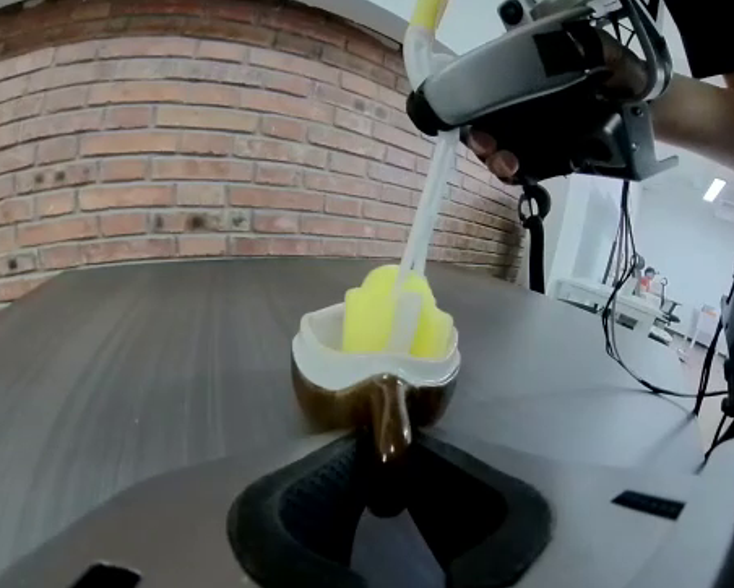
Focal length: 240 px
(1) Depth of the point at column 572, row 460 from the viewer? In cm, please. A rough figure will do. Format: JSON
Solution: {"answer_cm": 12}
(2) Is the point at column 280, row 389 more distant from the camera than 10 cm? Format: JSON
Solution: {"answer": true}
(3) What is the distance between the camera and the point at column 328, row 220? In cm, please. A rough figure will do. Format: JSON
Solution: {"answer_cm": 67}
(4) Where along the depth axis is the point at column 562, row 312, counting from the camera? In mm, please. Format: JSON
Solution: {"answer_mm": 475}
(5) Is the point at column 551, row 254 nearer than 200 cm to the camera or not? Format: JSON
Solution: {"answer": true}
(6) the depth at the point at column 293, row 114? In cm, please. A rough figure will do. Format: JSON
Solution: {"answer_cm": 53}
